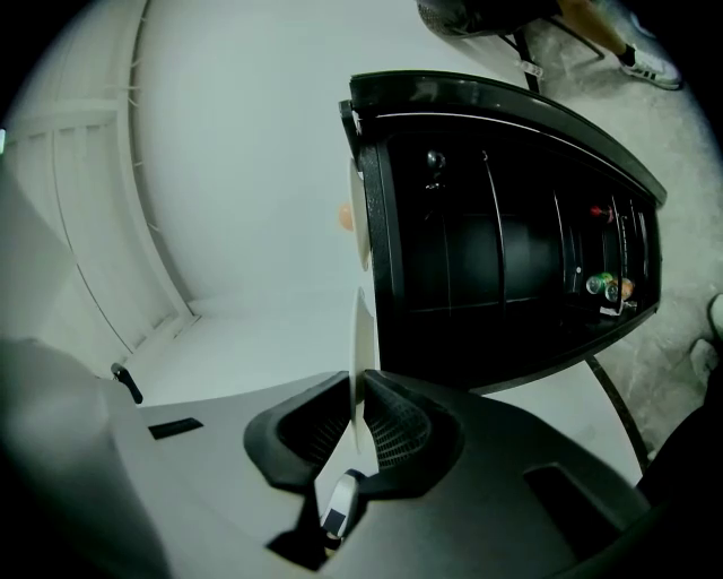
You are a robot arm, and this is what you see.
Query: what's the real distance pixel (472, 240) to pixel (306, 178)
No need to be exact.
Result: 29 in
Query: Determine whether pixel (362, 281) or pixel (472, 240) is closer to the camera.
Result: Pixel (472, 240)
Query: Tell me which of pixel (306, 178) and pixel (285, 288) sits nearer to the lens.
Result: Pixel (306, 178)
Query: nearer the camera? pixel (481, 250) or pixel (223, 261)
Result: Pixel (481, 250)
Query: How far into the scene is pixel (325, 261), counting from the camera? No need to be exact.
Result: 36 in
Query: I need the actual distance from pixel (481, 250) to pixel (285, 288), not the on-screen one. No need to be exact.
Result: 41 in
